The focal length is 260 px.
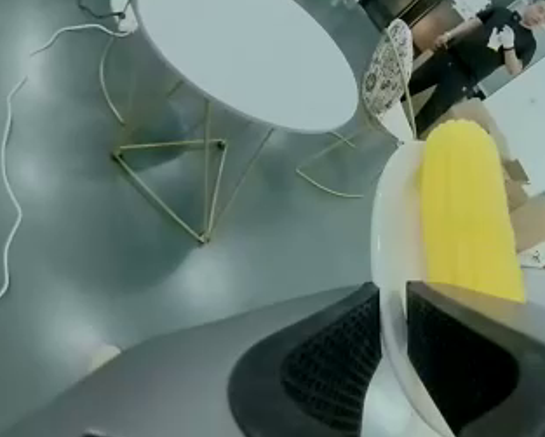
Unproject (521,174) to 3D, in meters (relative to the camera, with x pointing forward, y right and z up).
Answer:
(1.934, 2.594, 0.353)

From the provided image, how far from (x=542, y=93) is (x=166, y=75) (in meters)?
3.490

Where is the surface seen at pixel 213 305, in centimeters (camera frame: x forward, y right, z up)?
(88.4, -19.0, -26.9)

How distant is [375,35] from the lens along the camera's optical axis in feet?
9.500

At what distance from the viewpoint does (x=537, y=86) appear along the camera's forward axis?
1.636 meters

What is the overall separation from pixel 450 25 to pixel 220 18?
12.174ft

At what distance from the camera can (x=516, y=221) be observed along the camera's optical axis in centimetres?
230.1

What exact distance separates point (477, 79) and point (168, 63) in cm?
192.7

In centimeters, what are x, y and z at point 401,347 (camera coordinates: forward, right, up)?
(10.9, 5.3, -6.2)

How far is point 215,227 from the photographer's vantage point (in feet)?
3.251

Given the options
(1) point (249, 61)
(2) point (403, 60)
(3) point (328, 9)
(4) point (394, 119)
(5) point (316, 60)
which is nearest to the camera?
(1) point (249, 61)

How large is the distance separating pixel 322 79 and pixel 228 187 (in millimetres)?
640

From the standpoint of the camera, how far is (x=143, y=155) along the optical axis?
951 mm

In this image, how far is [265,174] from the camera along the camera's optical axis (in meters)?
1.180

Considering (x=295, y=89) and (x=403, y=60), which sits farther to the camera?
(x=403, y=60)

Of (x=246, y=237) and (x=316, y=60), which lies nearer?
(x=316, y=60)

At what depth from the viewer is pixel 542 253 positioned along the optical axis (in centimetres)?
222.2

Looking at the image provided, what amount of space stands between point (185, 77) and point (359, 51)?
2.815m

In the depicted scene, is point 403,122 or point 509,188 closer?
point 403,122

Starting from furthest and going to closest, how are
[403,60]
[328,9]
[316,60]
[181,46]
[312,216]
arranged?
[328,9] > [312,216] > [403,60] > [316,60] > [181,46]

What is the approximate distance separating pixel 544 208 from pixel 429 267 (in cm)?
353.9

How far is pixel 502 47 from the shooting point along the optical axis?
989 mm

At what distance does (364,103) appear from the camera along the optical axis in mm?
968
